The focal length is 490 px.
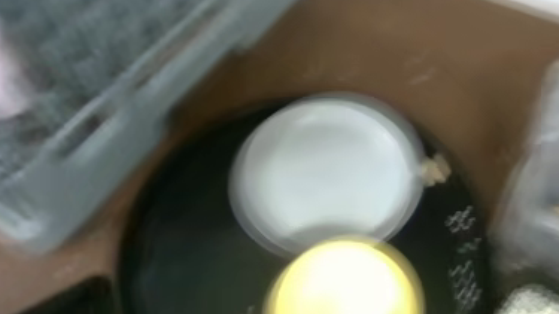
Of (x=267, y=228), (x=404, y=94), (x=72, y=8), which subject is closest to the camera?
(x=267, y=228)

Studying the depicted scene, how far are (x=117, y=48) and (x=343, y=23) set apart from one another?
0.969 ft

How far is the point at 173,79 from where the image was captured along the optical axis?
0.550 m

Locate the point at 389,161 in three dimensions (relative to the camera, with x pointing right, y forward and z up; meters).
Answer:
(0.122, 0.523, -0.005)

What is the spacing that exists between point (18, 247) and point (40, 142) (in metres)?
0.116

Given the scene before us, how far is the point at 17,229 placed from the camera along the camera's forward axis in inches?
19.57

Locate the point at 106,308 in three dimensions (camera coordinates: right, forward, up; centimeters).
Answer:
(-3.2, 9.8, -2.8)

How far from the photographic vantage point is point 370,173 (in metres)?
0.519

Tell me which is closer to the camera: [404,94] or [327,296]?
[327,296]

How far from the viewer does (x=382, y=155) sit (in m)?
0.529

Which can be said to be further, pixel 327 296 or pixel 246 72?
pixel 246 72

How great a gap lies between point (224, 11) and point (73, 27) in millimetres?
210

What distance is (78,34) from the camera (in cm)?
64.5

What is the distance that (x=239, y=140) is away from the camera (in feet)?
1.841

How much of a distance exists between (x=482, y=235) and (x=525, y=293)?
0.065 meters

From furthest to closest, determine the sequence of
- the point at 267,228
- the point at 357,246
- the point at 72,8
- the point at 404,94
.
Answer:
the point at 72,8 > the point at 404,94 > the point at 267,228 > the point at 357,246

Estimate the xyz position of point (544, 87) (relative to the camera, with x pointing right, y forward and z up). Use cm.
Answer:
(33.4, 56.6, 8.8)

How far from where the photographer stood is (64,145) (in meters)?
0.474

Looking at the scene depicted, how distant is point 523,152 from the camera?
521 millimetres

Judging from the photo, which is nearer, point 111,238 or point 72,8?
point 111,238

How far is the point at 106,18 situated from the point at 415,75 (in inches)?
16.12

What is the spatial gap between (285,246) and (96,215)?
0.659ft

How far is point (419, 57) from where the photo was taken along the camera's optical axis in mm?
610
